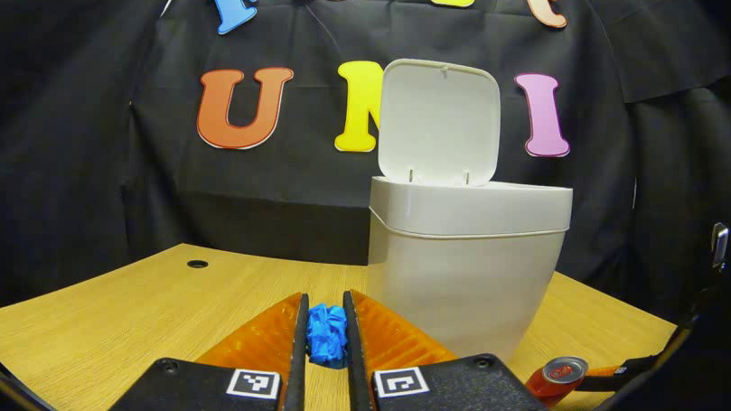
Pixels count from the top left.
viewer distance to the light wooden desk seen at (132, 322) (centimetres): 28
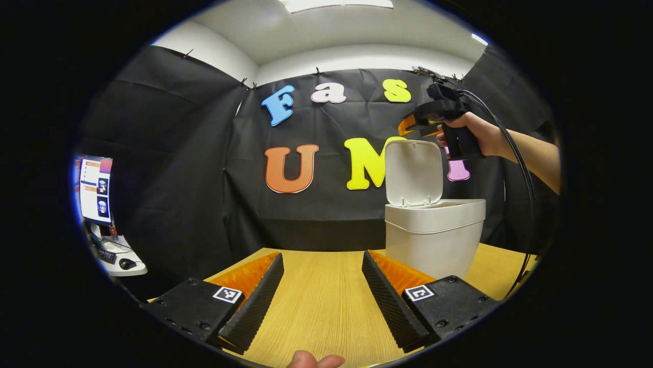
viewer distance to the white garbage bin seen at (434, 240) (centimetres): 20
